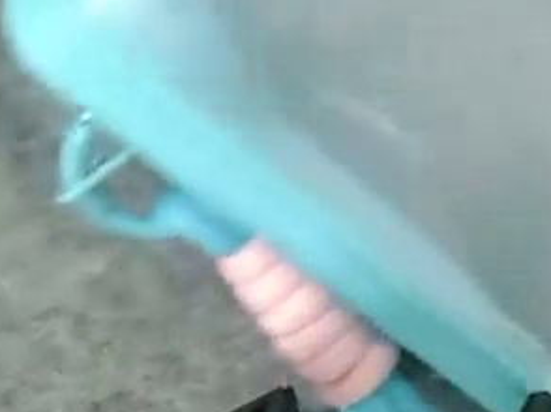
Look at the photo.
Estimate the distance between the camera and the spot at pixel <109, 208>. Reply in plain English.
The spot at pixel <109, 208> sits about 5.3in away.
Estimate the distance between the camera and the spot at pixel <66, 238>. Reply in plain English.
The spot at pixel <66, 238> sits about 5.4in away.
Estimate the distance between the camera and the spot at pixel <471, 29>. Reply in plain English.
The spot at pixel <471, 29> sits about 4.6in away.
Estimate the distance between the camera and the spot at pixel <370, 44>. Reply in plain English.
The spot at pixel <370, 44> sits about 4.7in away.
